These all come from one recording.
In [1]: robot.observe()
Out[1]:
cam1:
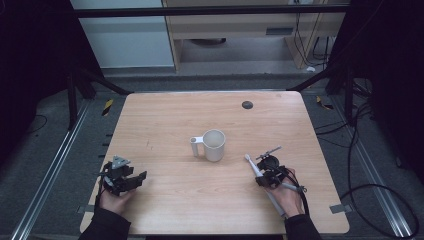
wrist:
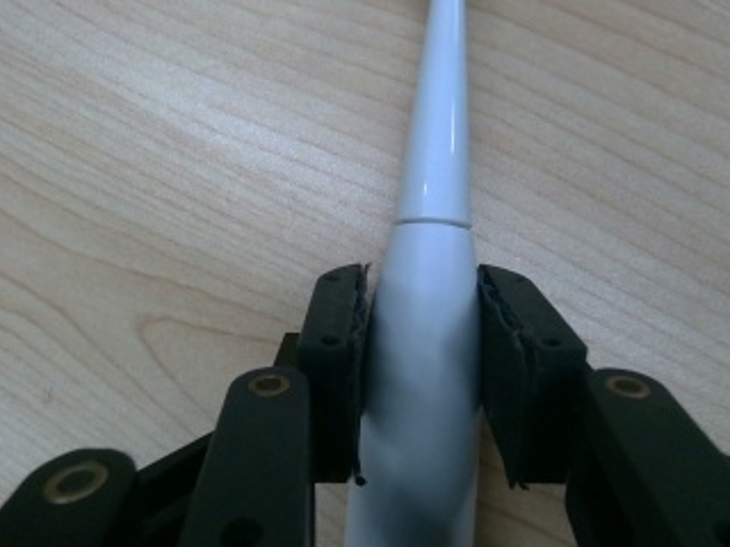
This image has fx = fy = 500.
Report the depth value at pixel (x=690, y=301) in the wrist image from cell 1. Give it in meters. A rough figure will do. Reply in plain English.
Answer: 0.11m, roughly.
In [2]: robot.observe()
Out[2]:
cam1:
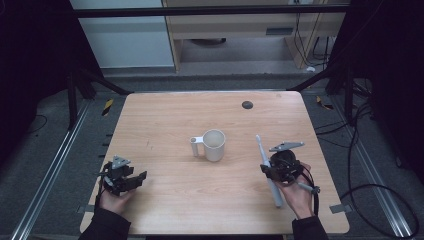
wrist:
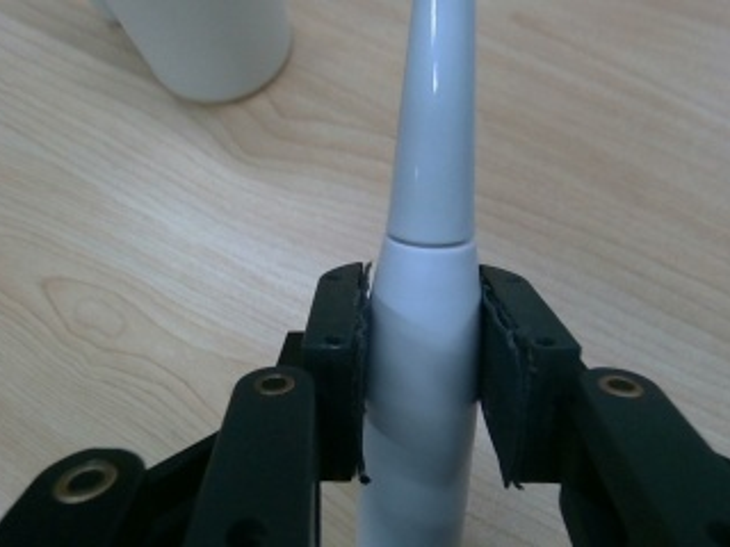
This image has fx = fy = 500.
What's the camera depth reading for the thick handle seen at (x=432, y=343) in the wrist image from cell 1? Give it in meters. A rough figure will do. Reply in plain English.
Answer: The thick handle seen at (x=432, y=343) in the wrist image from cell 1 sits about 0.08m away.
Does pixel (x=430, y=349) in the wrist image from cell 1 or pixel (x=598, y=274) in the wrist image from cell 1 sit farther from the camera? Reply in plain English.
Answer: Pixel (x=598, y=274) in the wrist image from cell 1 is the more distant one.
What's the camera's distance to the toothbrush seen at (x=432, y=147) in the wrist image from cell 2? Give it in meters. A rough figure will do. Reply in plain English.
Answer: It's roughly 0.08m from the lens.
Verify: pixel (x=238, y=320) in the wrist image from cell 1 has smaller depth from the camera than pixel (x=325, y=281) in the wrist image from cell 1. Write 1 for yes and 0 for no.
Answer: 0
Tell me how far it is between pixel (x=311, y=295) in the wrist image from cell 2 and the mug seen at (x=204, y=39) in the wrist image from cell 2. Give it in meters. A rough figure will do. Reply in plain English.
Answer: Just about 0.11m.
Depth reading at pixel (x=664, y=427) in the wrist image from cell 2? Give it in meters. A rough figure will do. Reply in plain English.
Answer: It's roughly 0.06m from the lens.
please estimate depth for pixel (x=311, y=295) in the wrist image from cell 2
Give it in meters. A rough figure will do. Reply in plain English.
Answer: The camera is 0.20m from pixel (x=311, y=295) in the wrist image from cell 2.
